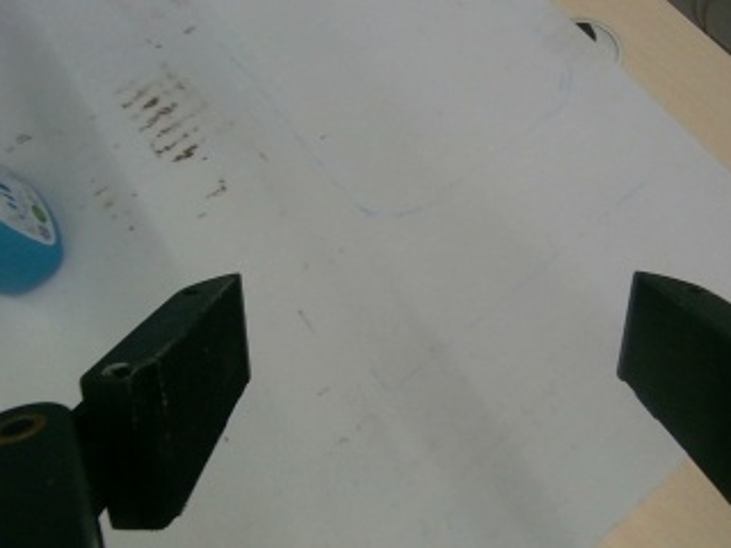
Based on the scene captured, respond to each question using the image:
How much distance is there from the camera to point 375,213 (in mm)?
297

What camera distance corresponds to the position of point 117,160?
1.023 feet

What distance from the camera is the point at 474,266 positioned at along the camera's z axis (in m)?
0.286

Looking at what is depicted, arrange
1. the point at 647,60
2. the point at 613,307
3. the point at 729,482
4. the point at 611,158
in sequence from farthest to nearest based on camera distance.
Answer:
1. the point at 647,60
2. the point at 611,158
3. the point at 613,307
4. the point at 729,482

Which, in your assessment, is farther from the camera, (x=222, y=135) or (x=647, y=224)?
(x=222, y=135)

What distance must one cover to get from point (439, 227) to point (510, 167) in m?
0.061

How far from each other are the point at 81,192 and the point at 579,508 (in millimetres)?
331

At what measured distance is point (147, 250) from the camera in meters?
0.294

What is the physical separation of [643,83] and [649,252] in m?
0.122

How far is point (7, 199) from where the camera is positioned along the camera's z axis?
25.7 centimetres

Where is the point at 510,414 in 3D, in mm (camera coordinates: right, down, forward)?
(78, 75, 261)

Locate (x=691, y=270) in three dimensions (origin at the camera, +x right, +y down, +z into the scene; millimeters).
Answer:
(192, -2, 281)

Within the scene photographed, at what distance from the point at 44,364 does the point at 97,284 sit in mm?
50

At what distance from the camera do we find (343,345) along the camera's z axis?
27.4cm

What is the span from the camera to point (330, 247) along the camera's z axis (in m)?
0.291

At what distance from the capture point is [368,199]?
300 mm

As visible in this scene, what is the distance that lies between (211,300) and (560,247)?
247 mm

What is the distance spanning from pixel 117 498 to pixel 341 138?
26.9cm

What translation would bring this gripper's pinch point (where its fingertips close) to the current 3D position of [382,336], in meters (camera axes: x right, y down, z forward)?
(-0.005, 0.028, 0.163)

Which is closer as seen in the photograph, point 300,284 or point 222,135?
point 300,284

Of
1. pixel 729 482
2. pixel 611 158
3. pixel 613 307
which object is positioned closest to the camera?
pixel 729 482

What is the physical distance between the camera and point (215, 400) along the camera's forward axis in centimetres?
8.6

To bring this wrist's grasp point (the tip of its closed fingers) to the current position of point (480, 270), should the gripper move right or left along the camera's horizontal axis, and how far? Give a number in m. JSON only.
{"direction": "right", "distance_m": 0.053}

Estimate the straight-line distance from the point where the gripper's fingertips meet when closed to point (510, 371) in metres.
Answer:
0.175

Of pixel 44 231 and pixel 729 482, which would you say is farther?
pixel 44 231

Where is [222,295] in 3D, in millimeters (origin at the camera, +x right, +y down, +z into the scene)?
(-25, 4, 90)

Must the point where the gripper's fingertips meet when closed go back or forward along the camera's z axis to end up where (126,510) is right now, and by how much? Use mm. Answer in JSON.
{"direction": "back", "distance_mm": 41}
